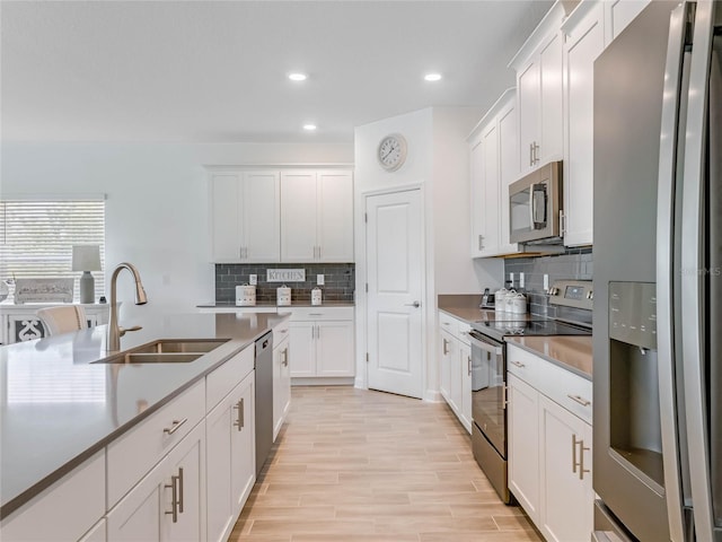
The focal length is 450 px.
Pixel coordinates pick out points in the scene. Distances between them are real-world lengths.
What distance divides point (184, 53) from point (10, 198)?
147 inches

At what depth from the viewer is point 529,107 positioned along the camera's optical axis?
265 cm

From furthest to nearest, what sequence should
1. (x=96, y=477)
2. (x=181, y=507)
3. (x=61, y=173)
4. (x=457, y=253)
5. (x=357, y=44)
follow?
(x=61, y=173), (x=457, y=253), (x=357, y=44), (x=181, y=507), (x=96, y=477)

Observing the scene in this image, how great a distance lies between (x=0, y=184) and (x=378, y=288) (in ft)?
15.4

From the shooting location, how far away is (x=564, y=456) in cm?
166

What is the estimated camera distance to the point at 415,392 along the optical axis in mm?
4336

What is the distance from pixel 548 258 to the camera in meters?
3.23

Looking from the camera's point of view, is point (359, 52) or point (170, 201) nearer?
point (359, 52)

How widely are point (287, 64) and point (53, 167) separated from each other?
3.79 meters

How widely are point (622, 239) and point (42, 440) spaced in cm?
127

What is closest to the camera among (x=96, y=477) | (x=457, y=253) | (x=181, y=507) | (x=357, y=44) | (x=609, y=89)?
(x=96, y=477)

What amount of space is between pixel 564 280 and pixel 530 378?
113 centimetres

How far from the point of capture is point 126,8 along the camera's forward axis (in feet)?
8.77

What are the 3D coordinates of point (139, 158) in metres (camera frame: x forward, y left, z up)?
(5.51, 2.70, 1.37)

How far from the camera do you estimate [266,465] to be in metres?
2.85

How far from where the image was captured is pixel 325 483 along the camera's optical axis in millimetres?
2609

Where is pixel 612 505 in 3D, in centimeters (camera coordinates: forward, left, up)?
(110, -61, -57)

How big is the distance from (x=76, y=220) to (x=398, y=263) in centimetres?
400

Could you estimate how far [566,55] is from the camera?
2.17 m

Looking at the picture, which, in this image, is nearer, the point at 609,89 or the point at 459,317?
the point at 609,89

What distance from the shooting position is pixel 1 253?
5430 mm

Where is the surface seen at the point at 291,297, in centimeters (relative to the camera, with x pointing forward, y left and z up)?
(546, 84, -32)

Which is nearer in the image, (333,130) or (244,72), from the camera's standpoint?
(244,72)
